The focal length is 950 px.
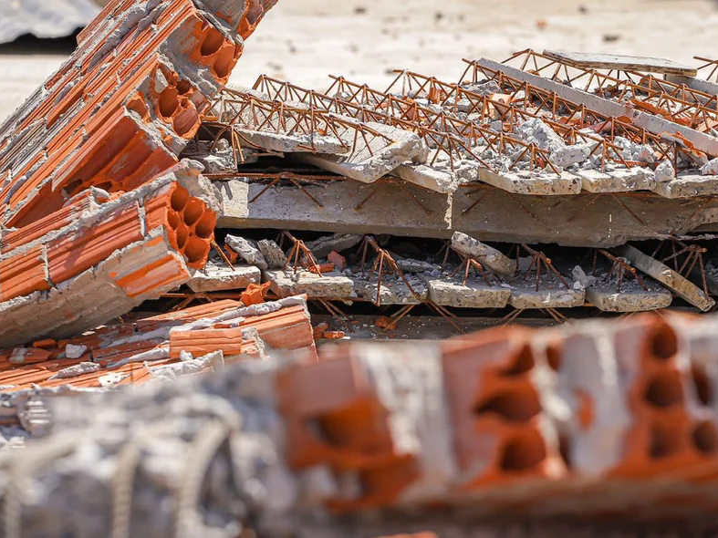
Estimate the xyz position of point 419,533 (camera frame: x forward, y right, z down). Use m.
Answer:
(3.50, 0.22, 0.98)

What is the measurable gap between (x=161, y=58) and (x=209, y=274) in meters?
1.73

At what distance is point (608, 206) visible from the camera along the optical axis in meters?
8.42

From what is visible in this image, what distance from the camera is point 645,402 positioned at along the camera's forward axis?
3095 mm

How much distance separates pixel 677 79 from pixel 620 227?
2.71 m

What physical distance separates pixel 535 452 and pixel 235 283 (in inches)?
199

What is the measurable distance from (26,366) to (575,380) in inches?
175

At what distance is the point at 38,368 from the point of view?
6419 mm

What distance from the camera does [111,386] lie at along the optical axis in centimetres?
599

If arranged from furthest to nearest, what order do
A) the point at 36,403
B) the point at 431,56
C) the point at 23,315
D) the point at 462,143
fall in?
the point at 431,56 → the point at 462,143 → the point at 23,315 → the point at 36,403

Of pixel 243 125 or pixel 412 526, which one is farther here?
pixel 243 125

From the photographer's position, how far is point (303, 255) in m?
8.39

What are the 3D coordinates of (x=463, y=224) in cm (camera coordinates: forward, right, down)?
(827, 91, -39)

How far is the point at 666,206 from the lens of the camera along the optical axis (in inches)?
330

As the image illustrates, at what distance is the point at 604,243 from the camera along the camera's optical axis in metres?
8.30

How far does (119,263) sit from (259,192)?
2.51 meters

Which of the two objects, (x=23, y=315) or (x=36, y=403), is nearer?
(x=36, y=403)

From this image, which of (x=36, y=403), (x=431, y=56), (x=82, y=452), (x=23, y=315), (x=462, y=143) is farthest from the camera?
(x=431, y=56)

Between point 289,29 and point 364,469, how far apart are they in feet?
53.8

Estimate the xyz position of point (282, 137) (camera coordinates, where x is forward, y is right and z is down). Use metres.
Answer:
(8.34, -0.66, -1.14)

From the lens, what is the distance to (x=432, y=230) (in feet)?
27.1

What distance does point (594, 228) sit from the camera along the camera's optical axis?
326 inches

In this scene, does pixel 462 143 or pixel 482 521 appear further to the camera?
pixel 462 143
